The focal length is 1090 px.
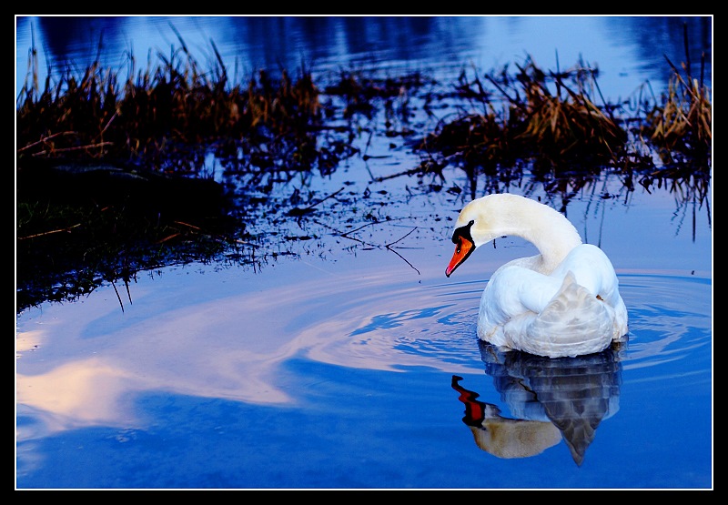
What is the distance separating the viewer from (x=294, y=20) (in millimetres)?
21984

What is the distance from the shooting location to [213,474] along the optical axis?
4.35 metres

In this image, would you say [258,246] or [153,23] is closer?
[258,246]

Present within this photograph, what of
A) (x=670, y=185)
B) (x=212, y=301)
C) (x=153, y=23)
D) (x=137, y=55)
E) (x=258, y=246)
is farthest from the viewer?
(x=153, y=23)

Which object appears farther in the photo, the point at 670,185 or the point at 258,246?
the point at 670,185

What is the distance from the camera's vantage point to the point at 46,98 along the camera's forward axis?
1084 cm

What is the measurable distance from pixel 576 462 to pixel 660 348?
59.6 inches

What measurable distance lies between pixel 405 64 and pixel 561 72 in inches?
120

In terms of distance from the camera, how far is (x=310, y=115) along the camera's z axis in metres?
13.5

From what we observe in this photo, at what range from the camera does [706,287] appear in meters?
6.56

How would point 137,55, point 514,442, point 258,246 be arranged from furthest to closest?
1. point 137,55
2. point 258,246
3. point 514,442

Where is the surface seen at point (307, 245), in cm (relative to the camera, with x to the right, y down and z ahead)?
(-42, -5, 796)

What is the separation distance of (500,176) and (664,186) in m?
1.49

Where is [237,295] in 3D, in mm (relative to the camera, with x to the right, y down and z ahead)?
(-791, 267, 6789)

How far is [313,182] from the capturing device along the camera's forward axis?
1022cm

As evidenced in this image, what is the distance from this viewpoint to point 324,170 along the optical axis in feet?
35.2

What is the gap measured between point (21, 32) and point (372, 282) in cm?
1486

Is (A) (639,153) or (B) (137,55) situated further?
(B) (137,55)

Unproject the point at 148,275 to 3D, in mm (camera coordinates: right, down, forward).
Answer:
(-1447, 153, 7324)

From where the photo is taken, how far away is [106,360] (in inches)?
225

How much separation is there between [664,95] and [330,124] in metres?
3.96

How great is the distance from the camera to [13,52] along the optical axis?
658cm

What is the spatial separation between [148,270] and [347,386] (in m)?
2.71
